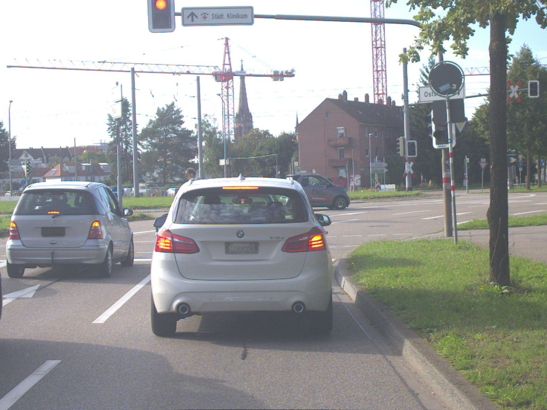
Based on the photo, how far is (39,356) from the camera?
10.3 meters

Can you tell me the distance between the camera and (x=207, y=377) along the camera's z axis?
915 cm

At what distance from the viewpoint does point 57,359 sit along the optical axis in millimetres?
10231

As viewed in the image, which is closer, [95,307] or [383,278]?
[95,307]

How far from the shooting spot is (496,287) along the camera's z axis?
13.2 metres

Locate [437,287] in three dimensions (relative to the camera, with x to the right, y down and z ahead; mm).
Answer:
(2023, 1014, 14480)

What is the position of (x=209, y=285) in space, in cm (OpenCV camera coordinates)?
(-59, 74, 1086)

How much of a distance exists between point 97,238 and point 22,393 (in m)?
10.0

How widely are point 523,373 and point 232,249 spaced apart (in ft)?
11.9

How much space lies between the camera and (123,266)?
21.1 m

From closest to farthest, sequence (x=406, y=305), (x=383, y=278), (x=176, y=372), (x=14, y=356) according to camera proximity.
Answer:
(x=176, y=372)
(x=14, y=356)
(x=406, y=305)
(x=383, y=278)

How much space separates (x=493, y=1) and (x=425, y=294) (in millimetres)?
3434

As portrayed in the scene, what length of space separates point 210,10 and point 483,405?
72.9ft

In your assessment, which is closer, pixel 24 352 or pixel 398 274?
pixel 24 352

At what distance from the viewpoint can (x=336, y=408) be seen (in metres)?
7.88

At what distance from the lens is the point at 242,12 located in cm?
2848

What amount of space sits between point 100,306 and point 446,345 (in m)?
6.11

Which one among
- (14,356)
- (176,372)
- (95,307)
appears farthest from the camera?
(95,307)

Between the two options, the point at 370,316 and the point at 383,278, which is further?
the point at 383,278

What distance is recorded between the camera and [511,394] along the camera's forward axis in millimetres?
7462

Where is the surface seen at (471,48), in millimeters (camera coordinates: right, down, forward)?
(2630, -2063, 15585)

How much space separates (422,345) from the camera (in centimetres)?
985

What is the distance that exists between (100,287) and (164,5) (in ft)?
41.2
